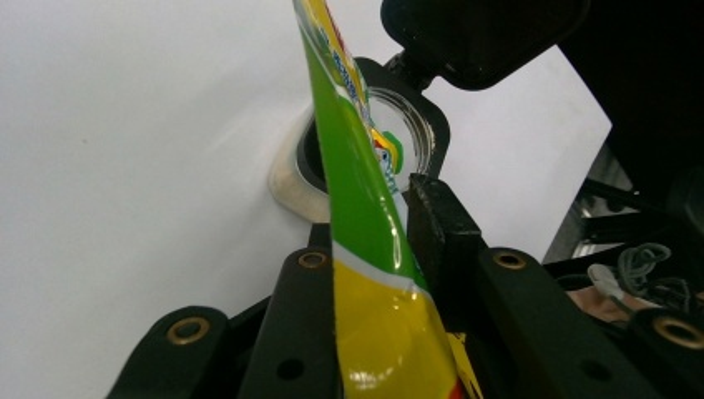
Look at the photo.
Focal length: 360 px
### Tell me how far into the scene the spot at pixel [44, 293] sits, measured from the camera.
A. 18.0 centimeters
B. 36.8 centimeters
A. 18.0 centimeters

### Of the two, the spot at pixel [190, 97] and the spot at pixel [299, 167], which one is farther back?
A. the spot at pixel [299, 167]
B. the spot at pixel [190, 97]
B. the spot at pixel [190, 97]

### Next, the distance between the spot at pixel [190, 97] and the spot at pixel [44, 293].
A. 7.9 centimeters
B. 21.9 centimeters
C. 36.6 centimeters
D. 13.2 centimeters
D. 13.2 centimeters

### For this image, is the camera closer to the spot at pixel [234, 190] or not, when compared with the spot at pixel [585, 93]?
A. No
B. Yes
B. Yes

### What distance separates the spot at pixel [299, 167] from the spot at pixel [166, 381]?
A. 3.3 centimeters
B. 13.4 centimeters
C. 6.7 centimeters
B. 13.4 centimeters

